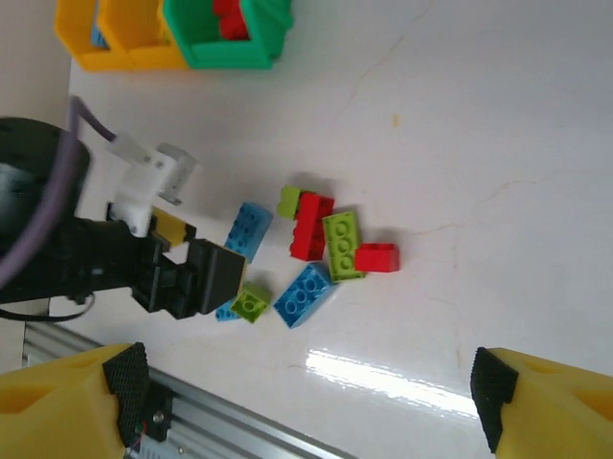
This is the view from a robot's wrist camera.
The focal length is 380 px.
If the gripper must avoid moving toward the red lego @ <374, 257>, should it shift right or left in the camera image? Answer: left
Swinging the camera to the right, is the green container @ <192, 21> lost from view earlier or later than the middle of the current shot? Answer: earlier
